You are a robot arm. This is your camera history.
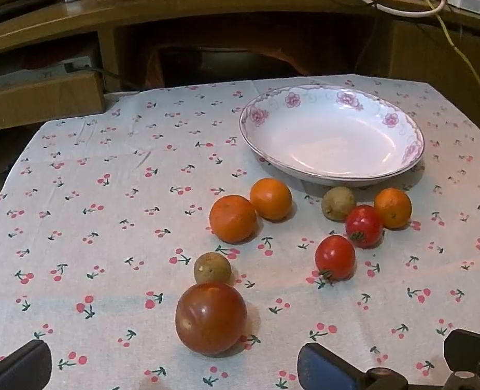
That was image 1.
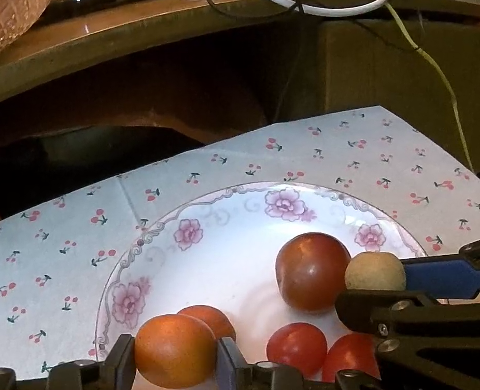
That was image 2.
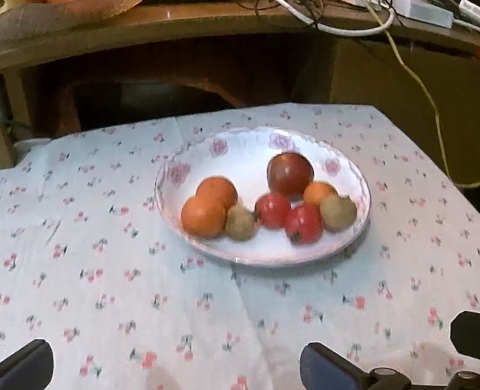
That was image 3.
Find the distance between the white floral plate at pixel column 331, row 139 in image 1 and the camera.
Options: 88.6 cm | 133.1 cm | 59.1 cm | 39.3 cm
39.3 cm
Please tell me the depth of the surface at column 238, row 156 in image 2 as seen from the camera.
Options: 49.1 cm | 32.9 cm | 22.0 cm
32.9 cm
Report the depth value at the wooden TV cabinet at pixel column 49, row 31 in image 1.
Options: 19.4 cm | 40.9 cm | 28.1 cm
40.9 cm
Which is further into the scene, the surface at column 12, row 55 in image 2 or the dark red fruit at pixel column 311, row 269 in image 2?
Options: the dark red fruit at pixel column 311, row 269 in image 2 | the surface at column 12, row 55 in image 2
the surface at column 12, row 55 in image 2
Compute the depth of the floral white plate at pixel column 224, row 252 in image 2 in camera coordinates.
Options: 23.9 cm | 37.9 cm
23.9 cm
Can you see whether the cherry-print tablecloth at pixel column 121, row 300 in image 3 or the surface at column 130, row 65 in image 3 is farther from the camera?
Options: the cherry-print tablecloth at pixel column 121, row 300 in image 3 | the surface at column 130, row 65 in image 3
the surface at column 130, row 65 in image 3
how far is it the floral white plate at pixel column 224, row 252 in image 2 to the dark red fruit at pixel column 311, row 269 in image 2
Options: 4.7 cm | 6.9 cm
6.9 cm
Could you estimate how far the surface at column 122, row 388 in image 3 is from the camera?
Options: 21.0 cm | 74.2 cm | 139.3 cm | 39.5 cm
21.0 cm
